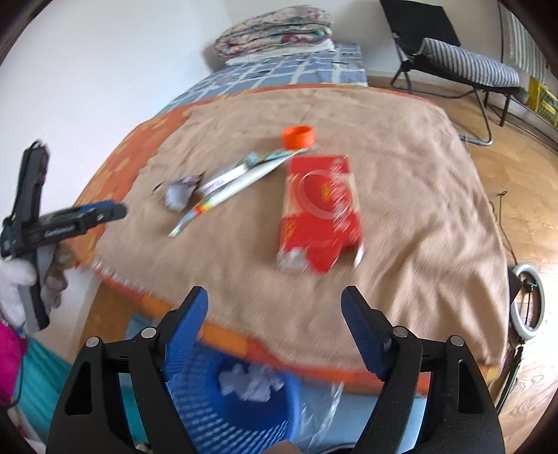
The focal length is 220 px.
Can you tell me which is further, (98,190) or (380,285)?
(98,190)

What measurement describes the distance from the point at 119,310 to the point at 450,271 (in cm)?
92.2

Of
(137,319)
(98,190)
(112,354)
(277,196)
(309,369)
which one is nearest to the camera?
(112,354)

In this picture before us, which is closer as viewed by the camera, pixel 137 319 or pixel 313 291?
pixel 313 291

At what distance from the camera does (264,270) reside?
0.713 ft

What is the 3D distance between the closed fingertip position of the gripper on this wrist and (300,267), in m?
0.08

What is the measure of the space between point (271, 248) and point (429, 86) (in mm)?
1852

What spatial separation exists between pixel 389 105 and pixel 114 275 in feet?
2.00

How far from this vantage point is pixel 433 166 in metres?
0.24

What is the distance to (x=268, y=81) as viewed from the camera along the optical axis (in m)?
0.66

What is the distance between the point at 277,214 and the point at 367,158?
0.512 ft

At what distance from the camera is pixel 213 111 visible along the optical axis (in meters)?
0.48

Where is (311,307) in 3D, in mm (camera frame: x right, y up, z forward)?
(34, -70, 190)

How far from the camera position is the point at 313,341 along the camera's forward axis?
0.17 metres

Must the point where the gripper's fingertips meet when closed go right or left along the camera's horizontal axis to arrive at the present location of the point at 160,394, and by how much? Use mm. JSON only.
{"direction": "left", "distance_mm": 35}

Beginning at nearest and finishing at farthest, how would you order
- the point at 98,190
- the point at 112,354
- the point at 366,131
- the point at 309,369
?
the point at 112,354, the point at 309,369, the point at 366,131, the point at 98,190

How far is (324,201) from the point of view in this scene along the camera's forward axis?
221 millimetres

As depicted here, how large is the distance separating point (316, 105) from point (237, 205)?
0.28 meters

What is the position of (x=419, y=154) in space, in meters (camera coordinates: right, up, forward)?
(0.221, 0.119, 0.258)

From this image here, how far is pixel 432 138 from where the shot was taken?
27.4 cm

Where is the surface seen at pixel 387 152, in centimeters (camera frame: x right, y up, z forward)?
(16.8, 11.9, 27.3)

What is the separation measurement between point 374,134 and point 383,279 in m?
0.24

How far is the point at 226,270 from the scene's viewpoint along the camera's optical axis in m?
0.23

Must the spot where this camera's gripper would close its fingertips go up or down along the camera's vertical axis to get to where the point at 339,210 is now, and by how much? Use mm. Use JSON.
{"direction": "up", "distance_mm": 58}

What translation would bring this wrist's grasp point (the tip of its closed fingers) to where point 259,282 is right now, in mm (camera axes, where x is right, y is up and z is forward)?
(-16, -14, 84)

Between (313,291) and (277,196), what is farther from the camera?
(277,196)

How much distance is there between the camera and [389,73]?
118.3 cm
